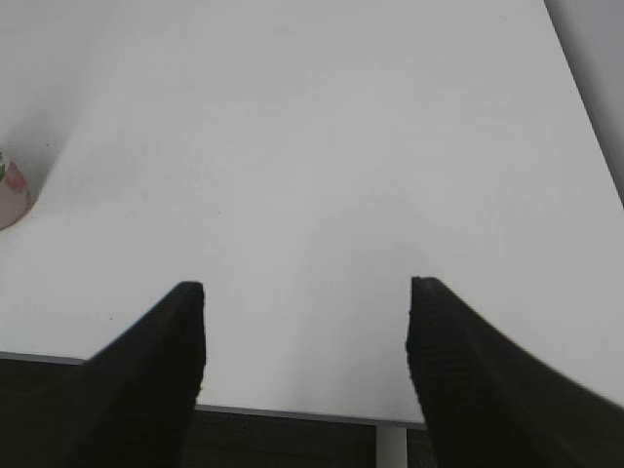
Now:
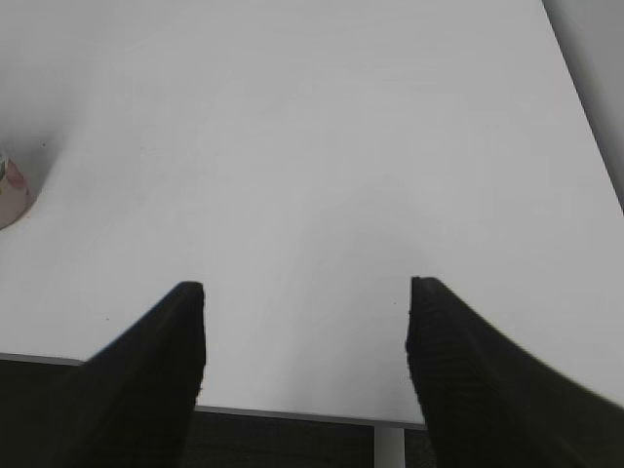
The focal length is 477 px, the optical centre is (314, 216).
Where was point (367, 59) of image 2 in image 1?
[367, 59]
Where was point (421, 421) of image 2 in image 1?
[421, 421]
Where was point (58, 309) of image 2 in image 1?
[58, 310]
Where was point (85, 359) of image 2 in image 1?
[86, 357]
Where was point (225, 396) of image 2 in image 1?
[226, 396]
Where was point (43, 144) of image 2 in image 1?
[46, 145]
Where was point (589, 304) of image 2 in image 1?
[590, 303]
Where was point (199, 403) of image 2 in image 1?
[199, 402]
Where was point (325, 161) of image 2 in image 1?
[325, 161]
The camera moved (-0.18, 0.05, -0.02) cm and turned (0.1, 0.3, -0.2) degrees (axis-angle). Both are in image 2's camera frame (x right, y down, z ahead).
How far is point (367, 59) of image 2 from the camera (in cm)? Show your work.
In image 1: (367, 59)
Lens distortion: small
With the camera's turn undone = (367, 59) rotated by (-0.1, -0.3, 0.2) degrees = (365, 60)
Disparity in x = 365 - 367 = -2 px, too small to triangulate
Depth by eye ≈ 55.2 cm
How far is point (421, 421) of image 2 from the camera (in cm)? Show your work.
In image 1: (421, 421)
Lens distortion: small
With the camera's turn undone = (421, 421) rotated by (-0.1, -0.3, 0.2) degrees = (418, 422)
Disparity in x = 418 - 421 = -3 px, too small to triangulate
Depth by eye ≈ 32.6 cm
